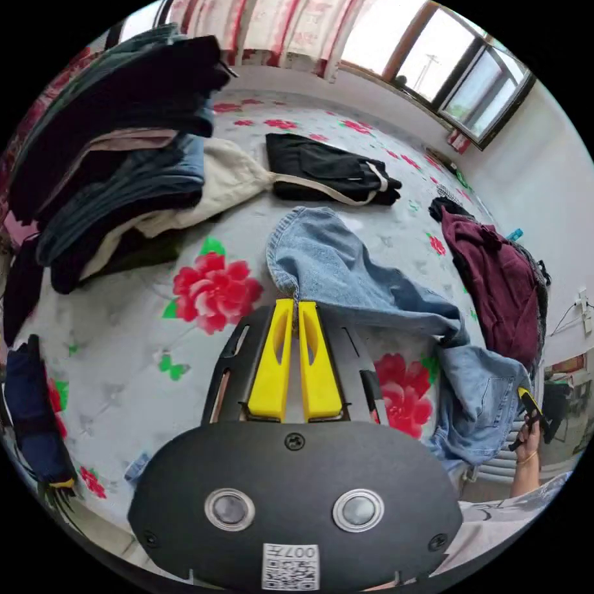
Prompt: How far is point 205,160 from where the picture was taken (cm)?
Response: About 29.4 centimeters

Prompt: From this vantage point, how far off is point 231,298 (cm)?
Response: About 26.8 centimeters

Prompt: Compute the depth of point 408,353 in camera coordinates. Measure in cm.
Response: About 29.3 centimeters

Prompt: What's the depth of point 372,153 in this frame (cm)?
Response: About 62.7 centimeters

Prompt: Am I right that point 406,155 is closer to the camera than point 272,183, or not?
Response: No

